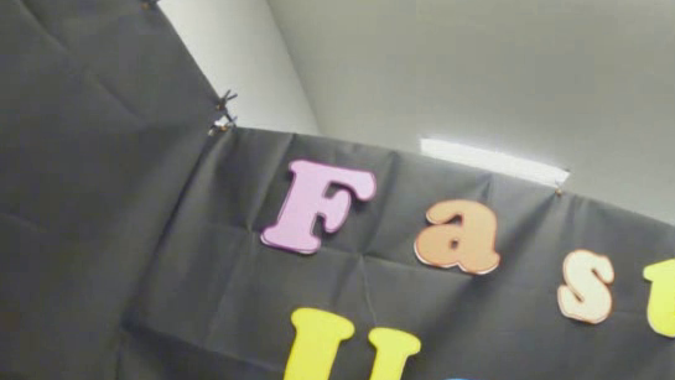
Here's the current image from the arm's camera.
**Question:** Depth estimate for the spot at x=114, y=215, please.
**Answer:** 42.5 in.

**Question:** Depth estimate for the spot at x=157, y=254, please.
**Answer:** 48.3 in.

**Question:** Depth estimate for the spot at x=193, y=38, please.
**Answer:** 78.6 in.

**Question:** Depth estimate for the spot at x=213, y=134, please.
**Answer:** 60.4 in.

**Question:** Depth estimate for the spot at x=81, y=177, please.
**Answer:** 37.6 in.

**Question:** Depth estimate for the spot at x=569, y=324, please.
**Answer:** 34.1 in.

